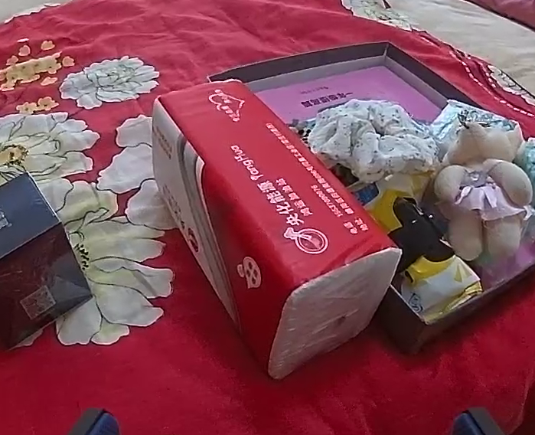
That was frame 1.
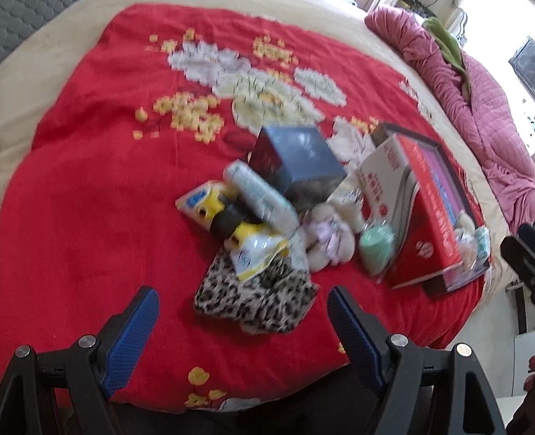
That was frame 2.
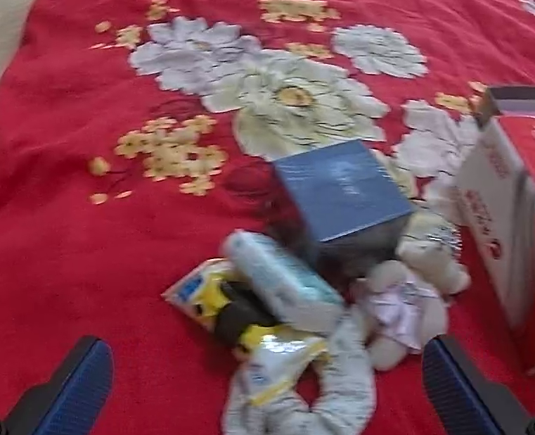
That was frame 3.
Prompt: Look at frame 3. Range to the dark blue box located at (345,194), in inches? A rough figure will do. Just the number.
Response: 11

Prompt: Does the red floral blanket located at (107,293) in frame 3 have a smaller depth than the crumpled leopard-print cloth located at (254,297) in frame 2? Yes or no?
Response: No.

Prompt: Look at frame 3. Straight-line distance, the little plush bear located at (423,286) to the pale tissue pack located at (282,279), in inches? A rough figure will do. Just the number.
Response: 4

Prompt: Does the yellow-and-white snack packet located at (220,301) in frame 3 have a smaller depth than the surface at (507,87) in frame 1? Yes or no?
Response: Yes.

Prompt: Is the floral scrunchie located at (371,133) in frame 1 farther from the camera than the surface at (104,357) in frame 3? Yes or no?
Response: Yes.

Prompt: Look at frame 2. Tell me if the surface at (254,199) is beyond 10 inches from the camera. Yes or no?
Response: No.

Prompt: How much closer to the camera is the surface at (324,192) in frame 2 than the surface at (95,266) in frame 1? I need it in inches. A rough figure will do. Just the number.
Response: 2

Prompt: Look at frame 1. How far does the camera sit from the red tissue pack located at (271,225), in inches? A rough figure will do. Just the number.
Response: 9

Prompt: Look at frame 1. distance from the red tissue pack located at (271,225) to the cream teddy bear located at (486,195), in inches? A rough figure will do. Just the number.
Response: 6

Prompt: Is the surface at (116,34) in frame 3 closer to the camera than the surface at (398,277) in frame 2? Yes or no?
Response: No.

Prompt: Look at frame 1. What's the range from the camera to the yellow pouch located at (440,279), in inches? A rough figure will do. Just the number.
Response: 11

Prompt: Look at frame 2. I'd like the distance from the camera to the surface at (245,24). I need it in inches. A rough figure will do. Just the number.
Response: 18

